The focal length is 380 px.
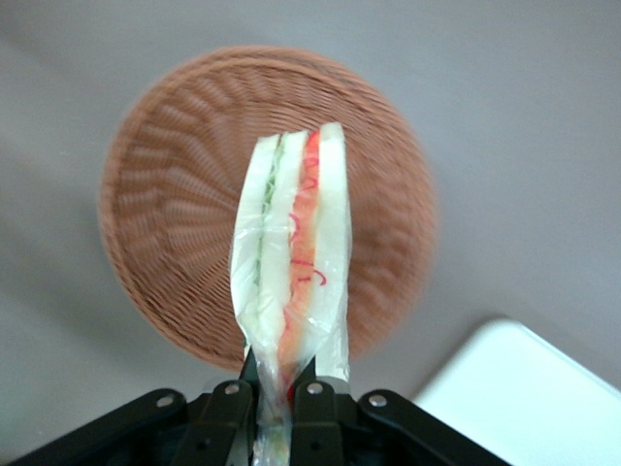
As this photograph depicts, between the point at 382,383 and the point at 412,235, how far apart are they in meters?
0.189

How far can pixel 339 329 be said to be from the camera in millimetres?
144

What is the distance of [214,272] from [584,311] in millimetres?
376

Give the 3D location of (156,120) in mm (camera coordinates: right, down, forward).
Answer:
(-134, -101, 321)

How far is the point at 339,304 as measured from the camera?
0.466 ft

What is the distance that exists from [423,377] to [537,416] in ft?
0.433

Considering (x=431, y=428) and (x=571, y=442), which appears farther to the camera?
(x=571, y=442)

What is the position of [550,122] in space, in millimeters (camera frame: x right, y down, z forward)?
(213, -104, 336)

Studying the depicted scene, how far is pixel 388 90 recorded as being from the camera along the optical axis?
340 mm

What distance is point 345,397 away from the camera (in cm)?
12.1

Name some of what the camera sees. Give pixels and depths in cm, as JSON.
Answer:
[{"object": "basket", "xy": [175, 223], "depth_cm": 37.3}, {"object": "sandwich", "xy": [294, 262], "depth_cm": 14.4}, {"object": "tray", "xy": [528, 393], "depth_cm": 40.3}]

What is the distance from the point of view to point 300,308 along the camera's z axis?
137 mm

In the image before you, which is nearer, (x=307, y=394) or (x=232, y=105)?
(x=307, y=394)

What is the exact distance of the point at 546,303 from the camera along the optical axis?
378 mm

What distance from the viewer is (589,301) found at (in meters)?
0.374

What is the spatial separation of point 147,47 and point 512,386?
503mm

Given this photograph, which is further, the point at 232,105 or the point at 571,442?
the point at 571,442

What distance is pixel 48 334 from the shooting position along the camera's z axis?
0.432 meters
